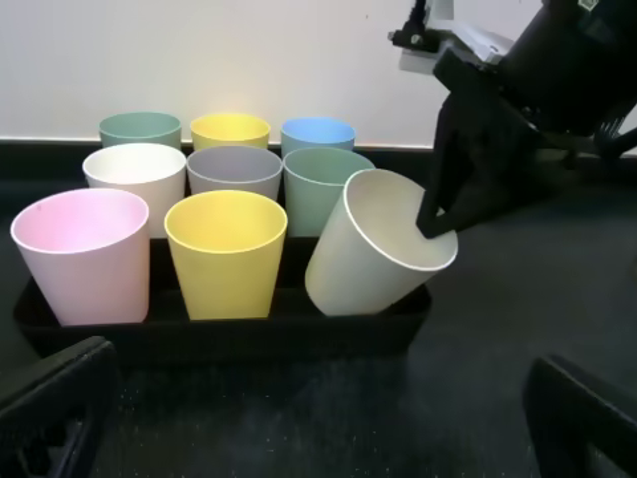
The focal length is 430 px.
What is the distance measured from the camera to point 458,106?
0.682ft

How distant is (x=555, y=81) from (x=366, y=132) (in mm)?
329

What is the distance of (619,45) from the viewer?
16.9cm

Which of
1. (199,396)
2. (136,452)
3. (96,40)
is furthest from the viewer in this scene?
(96,40)

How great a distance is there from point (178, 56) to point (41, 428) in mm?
428

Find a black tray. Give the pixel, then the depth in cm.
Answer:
(222, 332), 26.1 cm

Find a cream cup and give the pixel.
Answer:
(377,246)

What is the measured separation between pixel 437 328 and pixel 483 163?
16.7cm

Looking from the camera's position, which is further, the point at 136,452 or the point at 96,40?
the point at 96,40

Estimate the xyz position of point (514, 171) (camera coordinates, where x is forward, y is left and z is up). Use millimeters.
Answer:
(184, -82, 28)

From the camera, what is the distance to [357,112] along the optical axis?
1.607 feet

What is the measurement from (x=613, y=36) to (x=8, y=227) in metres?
0.464

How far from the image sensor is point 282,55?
444mm

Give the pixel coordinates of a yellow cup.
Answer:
(226,250)

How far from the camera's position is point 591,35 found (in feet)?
0.565

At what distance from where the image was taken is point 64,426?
0.256ft

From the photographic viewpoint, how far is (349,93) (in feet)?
1.564

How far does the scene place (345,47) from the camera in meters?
0.450

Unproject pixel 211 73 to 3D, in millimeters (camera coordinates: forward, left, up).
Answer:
(441, 111, 171)

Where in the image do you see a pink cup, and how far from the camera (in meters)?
[82,254], 0.228 meters

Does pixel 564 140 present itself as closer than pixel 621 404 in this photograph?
No
